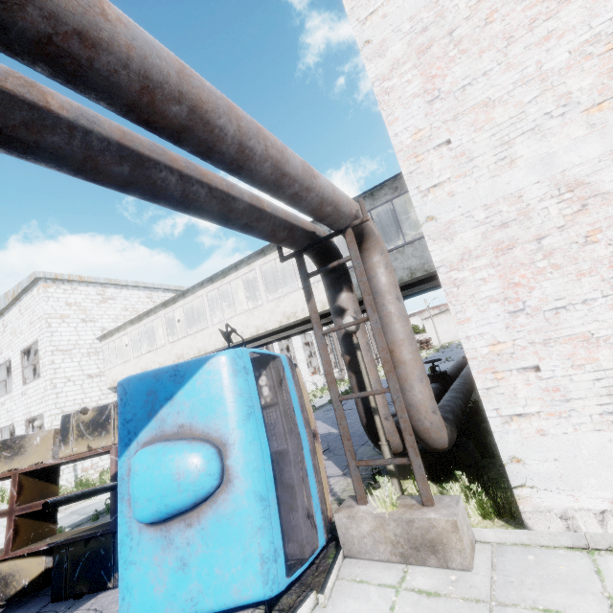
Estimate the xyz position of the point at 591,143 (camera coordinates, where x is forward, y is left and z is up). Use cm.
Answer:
(381, -354, 203)

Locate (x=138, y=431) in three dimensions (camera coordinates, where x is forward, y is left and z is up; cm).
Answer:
(387, 212, -158)

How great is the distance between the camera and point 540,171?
13.4 ft

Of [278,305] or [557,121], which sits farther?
[278,305]

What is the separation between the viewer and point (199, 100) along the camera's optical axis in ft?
7.77

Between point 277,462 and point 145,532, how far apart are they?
185 cm

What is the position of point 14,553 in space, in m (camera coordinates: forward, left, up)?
(5.38, 5.11, -4.33)

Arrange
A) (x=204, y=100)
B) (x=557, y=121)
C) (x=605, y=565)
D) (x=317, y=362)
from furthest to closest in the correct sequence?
1. (x=317, y=362)
2. (x=557, y=121)
3. (x=605, y=565)
4. (x=204, y=100)

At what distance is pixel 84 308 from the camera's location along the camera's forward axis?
1819 centimetres

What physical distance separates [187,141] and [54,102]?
36.5 inches

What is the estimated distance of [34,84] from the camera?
2.20 meters

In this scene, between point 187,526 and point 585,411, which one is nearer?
point 187,526

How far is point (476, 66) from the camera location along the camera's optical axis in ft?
14.8

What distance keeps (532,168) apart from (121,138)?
488 centimetres

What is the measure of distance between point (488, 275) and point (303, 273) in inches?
112

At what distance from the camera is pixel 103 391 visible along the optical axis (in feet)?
58.0

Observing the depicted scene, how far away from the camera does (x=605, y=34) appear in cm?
377

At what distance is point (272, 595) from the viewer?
327 cm

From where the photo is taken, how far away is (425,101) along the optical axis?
4891 mm

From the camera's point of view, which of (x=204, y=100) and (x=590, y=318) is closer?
(x=204, y=100)

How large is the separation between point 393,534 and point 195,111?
17.5 ft

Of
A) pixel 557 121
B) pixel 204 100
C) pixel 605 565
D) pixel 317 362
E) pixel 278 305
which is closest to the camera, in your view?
pixel 204 100

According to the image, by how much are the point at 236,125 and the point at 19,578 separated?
329 inches
